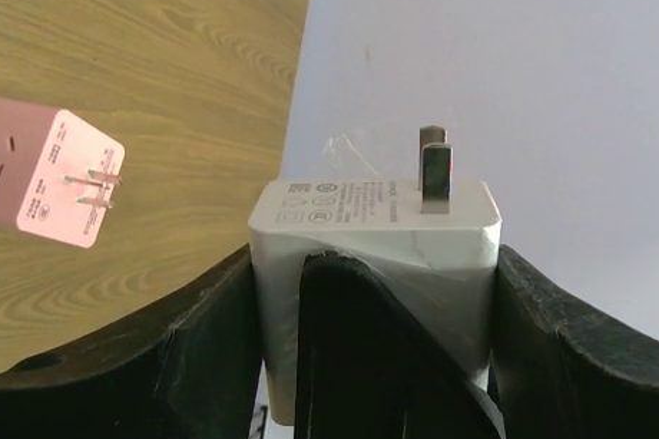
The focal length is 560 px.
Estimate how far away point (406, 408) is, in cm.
11.9
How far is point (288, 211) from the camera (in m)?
0.124
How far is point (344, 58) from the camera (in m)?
0.727
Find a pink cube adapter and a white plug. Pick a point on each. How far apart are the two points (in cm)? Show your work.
Pink cube adapter: at (32, 178), depth: about 25.1 cm
White plug: at (376, 217), depth: about 12.1 cm
Offset in the image plane: about 16.2 cm
Depth offset = 25.1 - 12.1 = 13.0 cm
Distance = sqrt(offset in the image plane^2 + depth offset^2) = sqrt(16.2^2 + 13.0^2) = 20.8 cm
